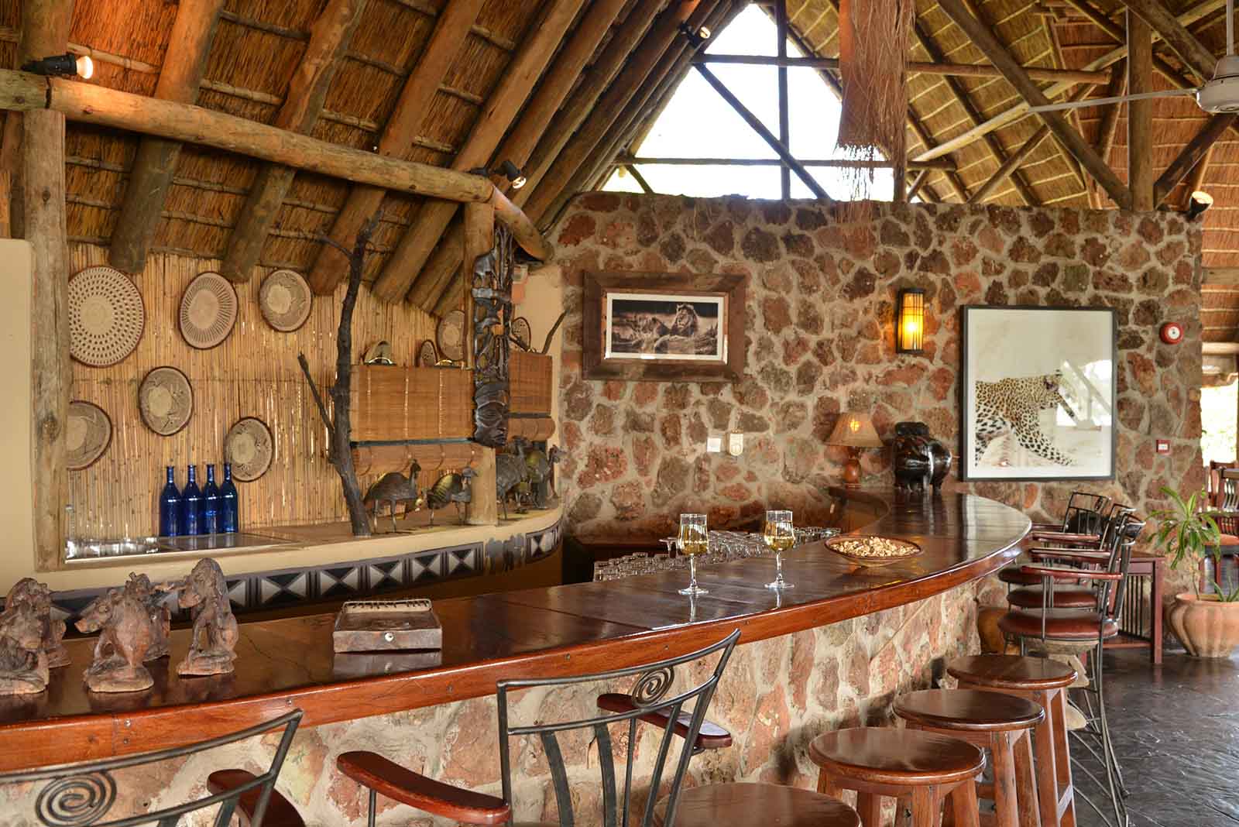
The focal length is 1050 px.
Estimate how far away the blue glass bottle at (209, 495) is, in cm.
538.3
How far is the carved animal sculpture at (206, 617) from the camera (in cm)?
188.0
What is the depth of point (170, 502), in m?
5.277
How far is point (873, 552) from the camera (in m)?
3.256
